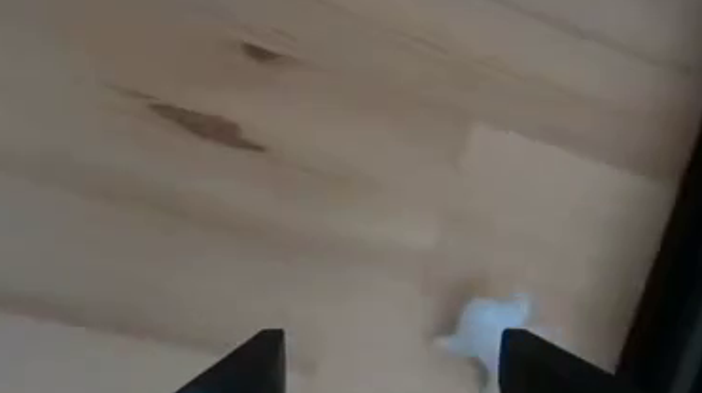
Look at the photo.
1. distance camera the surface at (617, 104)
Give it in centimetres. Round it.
18 cm
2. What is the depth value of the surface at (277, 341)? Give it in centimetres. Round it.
10 cm
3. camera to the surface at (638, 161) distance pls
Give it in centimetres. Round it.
18 cm
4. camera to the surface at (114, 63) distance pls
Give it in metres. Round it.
0.13 m
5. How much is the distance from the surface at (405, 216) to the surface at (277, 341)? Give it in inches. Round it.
3 in
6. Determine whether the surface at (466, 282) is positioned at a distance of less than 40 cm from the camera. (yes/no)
Yes
